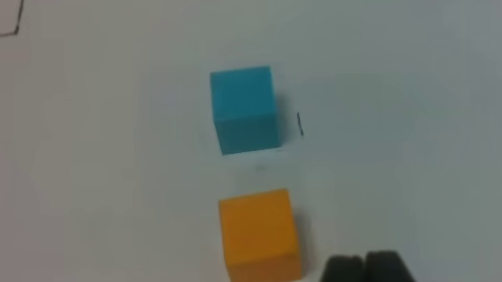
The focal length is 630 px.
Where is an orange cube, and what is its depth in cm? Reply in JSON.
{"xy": [261, 245], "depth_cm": 34.7}
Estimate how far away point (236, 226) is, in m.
0.35
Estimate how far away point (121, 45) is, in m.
0.49
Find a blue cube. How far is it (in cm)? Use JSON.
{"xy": [242, 92], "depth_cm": 41.1}
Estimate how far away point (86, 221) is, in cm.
40.0
